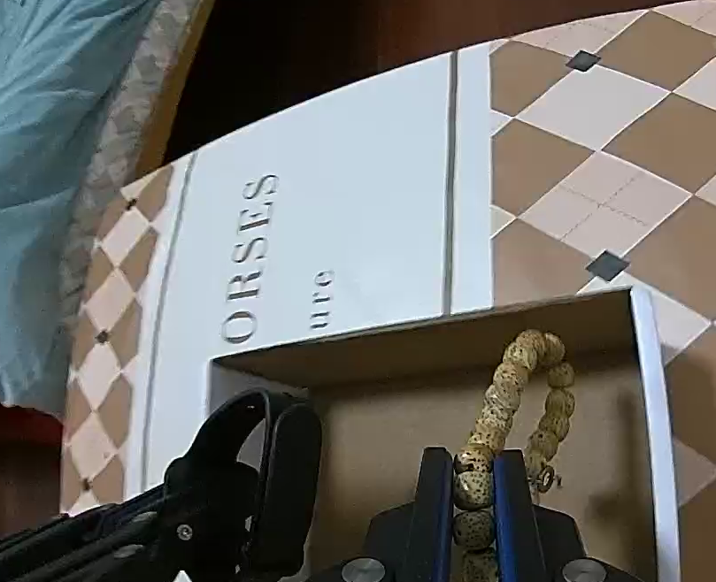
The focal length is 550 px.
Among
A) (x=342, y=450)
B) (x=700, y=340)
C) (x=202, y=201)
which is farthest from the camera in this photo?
(x=202, y=201)

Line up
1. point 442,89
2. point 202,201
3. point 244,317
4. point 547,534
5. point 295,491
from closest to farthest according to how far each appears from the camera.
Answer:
point 547,534 < point 295,491 < point 442,89 < point 244,317 < point 202,201

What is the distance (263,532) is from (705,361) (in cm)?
17.7

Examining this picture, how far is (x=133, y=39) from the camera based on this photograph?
614 millimetres

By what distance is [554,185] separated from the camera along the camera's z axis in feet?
0.80

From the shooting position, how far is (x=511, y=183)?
259mm

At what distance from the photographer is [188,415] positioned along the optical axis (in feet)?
1.10

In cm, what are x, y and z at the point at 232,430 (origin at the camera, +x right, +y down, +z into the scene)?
(-4.2, 4.4, 17.1)

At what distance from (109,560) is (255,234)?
259mm

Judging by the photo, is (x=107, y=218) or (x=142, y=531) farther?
(x=107, y=218)

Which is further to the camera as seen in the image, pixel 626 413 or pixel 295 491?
pixel 626 413

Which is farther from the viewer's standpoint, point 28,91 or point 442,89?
point 28,91

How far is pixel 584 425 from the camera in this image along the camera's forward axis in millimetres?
201

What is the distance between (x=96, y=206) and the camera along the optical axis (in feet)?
1.83

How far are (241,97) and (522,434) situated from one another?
1.21 m

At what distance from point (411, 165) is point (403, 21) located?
2.911 ft

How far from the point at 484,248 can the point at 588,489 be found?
12.1 cm

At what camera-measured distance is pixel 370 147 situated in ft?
1.05

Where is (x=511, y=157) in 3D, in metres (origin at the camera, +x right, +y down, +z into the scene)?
(0.076, -0.068, 0.263)

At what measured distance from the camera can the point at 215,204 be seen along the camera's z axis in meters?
0.39

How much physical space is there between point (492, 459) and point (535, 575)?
0.158 feet

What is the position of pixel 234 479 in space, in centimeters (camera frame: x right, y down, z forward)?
(-4.3, 6.1, 17.2)

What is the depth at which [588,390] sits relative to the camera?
0.20 meters
